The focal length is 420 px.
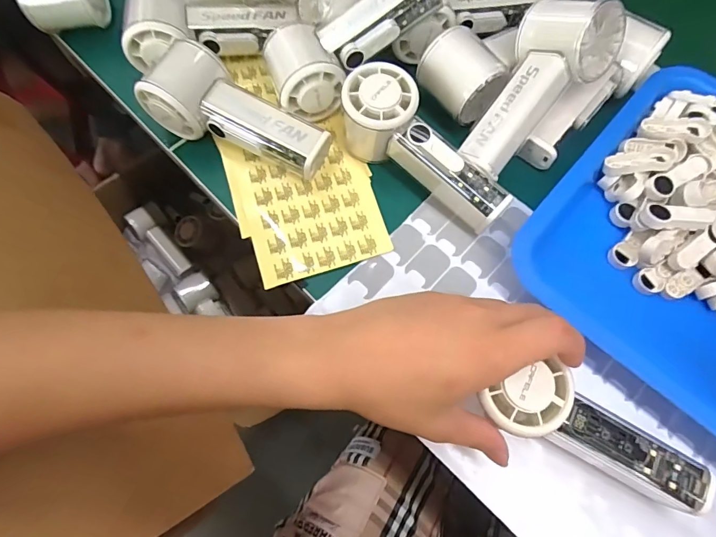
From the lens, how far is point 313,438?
1096mm

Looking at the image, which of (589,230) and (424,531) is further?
(424,531)

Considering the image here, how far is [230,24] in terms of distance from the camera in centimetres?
37.0

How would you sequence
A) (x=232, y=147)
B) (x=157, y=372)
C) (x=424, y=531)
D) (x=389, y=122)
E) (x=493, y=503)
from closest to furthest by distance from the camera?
(x=157, y=372), (x=493, y=503), (x=389, y=122), (x=232, y=147), (x=424, y=531)

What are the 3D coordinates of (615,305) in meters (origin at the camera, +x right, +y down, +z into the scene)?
(0.188, 0.027, 0.304)

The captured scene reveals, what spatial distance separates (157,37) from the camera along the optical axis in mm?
347

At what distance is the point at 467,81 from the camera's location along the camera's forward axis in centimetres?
33.4

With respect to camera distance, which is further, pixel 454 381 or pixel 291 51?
pixel 291 51

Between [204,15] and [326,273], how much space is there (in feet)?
0.82

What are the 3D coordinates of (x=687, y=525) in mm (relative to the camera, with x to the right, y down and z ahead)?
(212, 165, 267)

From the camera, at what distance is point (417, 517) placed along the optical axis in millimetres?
458

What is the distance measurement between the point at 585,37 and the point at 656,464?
0.939ft

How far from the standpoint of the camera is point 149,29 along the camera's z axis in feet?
1.13

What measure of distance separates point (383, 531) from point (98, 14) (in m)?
0.57

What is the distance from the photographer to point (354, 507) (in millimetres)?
440

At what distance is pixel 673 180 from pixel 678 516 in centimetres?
23.4

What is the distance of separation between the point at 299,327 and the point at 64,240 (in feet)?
1.44

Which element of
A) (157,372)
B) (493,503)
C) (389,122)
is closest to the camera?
(157,372)

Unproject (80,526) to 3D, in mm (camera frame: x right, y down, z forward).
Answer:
(-149, 138, 226)

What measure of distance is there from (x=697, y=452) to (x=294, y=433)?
0.93m

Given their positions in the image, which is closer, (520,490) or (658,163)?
(520,490)

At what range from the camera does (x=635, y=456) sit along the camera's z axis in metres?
0.25

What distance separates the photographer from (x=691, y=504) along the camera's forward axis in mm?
240
